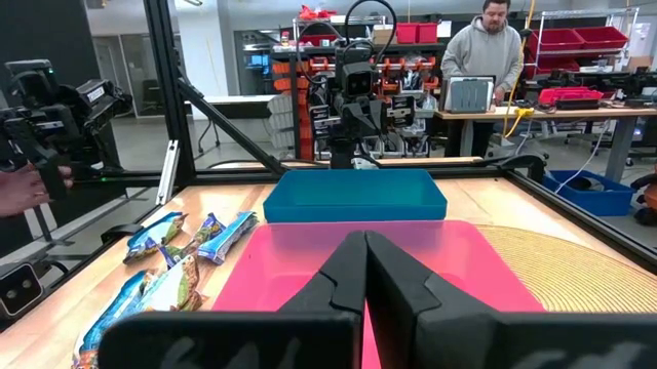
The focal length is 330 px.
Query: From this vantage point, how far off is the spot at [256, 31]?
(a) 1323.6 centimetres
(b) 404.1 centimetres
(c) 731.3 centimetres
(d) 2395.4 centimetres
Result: (b) 404.1 centimetres
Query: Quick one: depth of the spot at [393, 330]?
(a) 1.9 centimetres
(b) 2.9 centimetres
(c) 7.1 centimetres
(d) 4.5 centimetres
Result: (c) 7.1 centimetres
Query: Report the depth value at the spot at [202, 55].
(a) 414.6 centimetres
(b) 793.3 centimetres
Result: (a) 414.6 centimetres
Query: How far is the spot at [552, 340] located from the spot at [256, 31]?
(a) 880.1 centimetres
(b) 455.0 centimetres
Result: (b) 455.0 centimetres
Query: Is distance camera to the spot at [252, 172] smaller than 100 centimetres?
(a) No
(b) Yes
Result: (b) Yes
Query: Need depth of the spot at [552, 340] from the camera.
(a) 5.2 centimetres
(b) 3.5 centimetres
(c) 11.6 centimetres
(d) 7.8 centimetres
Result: (b) 3.5 centimetres
